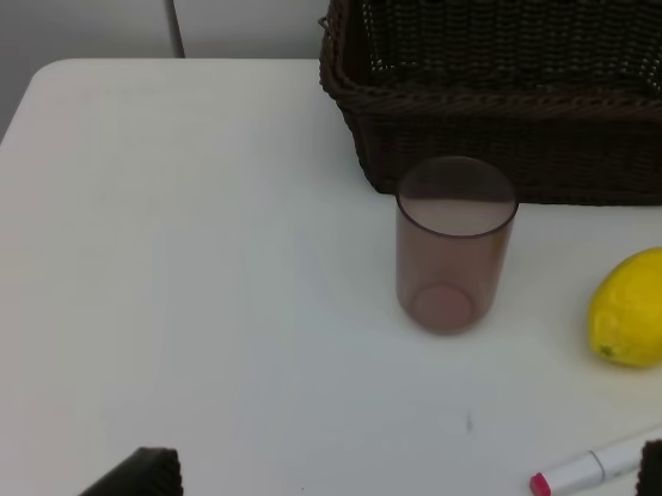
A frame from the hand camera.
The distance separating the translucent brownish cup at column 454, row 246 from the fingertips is 26.7cm.
